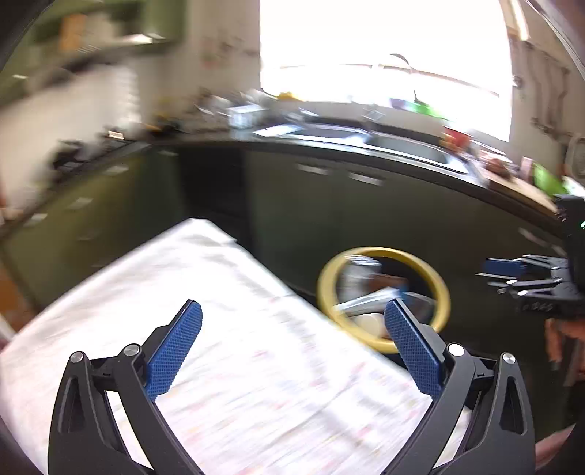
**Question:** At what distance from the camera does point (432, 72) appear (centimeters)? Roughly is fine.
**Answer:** The depth is 70 centimeters.

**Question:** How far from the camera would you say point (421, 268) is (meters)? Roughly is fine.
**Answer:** 0.38 meters, roughly.

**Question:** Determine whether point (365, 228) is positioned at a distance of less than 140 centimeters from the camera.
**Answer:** Yes

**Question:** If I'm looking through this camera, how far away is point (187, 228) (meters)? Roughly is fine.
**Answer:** The depth is 0.39 meters.

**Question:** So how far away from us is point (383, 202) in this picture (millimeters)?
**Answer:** It's 641 millimeters away.

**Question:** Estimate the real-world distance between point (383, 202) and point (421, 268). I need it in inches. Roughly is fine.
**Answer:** Looks like 12 inches.

